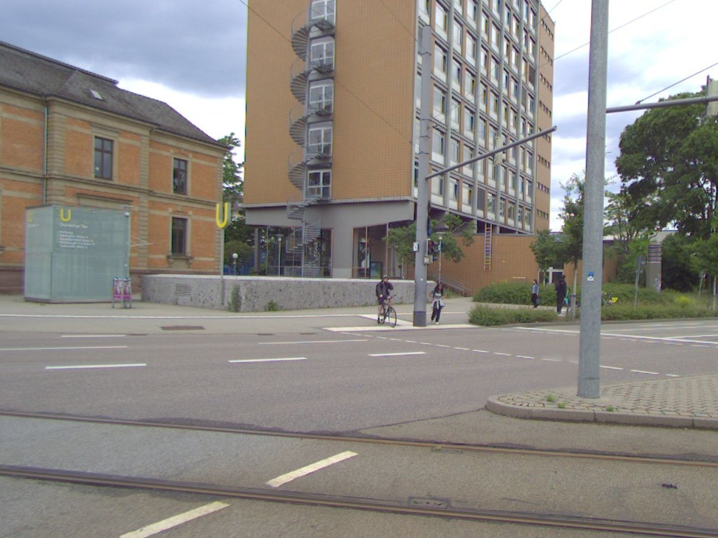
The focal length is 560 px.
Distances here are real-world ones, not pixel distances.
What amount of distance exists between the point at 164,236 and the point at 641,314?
1237 inches

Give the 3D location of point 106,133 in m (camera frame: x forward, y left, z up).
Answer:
(36.99, 15.50, 8.05)

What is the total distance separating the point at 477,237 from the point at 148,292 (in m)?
26.9

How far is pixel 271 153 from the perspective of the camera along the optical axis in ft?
174

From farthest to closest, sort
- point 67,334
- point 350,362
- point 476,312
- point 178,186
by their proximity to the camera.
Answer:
point 178,186 > point 476,312 > point 67,334 > point 350,362

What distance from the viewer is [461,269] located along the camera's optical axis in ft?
154

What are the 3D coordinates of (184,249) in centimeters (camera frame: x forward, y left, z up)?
(4258, 1248, 136)

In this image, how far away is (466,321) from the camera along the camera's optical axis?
21.3m

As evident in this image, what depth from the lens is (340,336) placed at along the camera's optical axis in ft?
50.1

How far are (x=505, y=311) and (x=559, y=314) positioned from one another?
3219 millimetres

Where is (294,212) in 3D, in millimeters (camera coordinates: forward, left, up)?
(49001, 5354, 4616)

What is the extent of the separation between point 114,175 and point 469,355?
32041 millimetres

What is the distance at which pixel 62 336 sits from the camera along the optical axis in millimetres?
13981

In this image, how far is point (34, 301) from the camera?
75.2 ft

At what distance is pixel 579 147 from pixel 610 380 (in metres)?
3.18

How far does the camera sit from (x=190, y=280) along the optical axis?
86.4 ft

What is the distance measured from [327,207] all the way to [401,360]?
131 feet

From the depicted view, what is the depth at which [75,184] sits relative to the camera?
35.3m

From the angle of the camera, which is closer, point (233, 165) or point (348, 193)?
point (348, 193)

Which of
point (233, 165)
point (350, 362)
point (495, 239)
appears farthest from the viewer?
point (233, 165)

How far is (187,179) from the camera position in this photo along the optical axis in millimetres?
42737

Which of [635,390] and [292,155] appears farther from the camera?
[292,155]

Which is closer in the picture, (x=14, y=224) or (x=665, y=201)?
(x=14, y=224)
